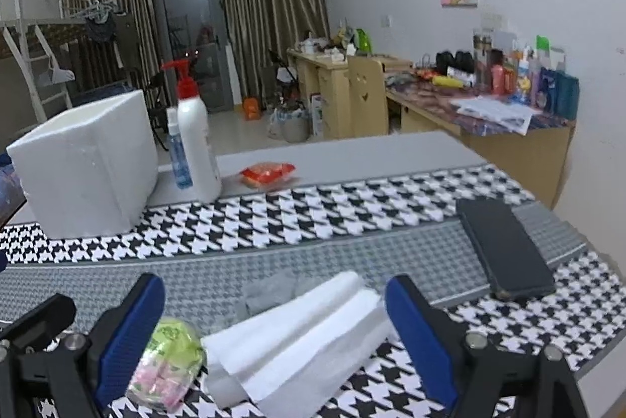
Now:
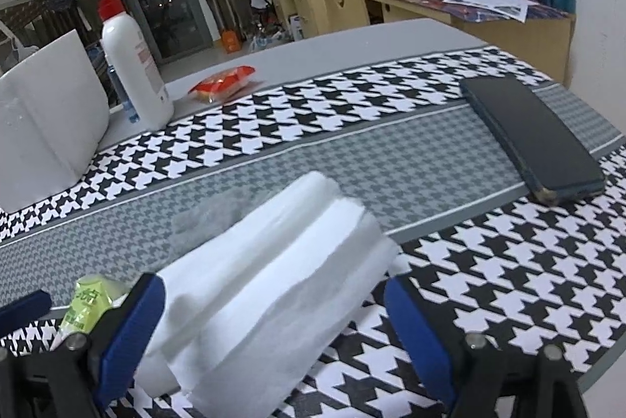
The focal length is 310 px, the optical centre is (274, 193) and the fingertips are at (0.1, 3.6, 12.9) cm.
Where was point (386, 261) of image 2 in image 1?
[387, 331]
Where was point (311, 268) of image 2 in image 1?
[346, 328]
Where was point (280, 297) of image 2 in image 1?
[327, 344]
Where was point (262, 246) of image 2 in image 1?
[317, 313]
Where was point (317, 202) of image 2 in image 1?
[351, 290]
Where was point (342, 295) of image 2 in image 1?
[362, 347]
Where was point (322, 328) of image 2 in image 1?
[347, 366]
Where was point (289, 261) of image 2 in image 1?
[332, 323]
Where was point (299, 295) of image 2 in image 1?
[338, 344]
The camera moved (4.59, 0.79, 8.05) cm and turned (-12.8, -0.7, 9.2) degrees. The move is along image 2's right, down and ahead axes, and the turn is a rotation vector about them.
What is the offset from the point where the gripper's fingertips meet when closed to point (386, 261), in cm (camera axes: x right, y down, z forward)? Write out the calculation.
Match in image 1: (387, 331)
Lens distortion: too large to triangulate
Estimated depth: about 13.2 cm
Right of the camera: about 5.1 cm
Down from the camera: about 3.1 cm
Offset = (right, down, depth) - fingertips = (5.1, 3.1, 13.2) - (0.1, 3.6, 12.9) = (5.0, -0.5, 0.3) cm
Between the fingers? maybe
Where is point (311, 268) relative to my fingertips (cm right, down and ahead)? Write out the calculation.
Match in image 1: (346, 328)
Lens distortion: too large to triangulate
Estimated depth: about 11.8 cm
Right of the camera: about 1.5 cm
Down from the camera: about 3.0 cm
Offset = (right, down, depth) - fingertips = (1.5, 3.0, 11.8) - (0.1, 3.6, 12.9) = (1.4, -0.6, -1.1) cm
Between the fingers? yes
